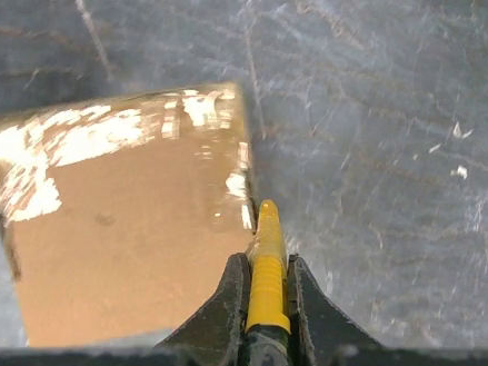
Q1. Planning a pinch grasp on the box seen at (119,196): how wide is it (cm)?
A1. 10.5

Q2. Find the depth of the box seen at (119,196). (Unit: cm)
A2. 18.1

